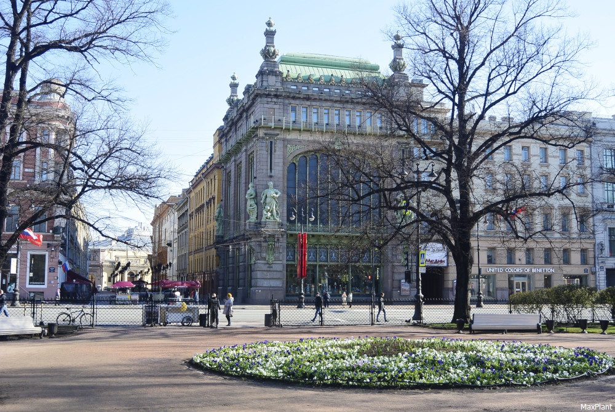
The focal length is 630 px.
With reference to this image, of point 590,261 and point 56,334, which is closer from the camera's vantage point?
point 56,334

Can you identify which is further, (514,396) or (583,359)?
(583,359)

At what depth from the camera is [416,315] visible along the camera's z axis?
32062 millimetres

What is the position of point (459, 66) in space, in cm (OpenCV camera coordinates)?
(704, -643, 2928)

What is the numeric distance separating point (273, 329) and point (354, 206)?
31.8 metres

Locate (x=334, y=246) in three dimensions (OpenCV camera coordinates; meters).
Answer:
(2.43, 3.69, 57.62)

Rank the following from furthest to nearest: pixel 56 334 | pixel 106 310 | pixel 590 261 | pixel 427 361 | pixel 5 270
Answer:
pixel 590 261, pixel 5 270, pixel 106 310, pixel 56 334, pixel 427 361

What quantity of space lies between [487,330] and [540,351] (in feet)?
31.4

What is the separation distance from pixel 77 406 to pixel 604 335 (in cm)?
2078

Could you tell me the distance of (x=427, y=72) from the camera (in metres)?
28.9

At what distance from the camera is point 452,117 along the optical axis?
94.6ft

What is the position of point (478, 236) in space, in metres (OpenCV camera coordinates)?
(16.48, 2.96, 60.94)

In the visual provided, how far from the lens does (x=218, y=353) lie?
1634cm

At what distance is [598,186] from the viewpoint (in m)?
65.1

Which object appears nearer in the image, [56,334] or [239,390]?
[239,390]

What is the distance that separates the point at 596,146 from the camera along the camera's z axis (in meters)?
56.8

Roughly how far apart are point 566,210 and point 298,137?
2799 cm

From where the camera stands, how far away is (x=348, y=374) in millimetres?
13070

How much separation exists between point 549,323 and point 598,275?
145 ft

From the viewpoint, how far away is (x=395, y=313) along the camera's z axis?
43.5 metres

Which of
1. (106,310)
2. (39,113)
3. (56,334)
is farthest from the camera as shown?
(106,310)

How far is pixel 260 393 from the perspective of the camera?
12039mm

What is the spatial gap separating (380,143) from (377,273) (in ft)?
90.8
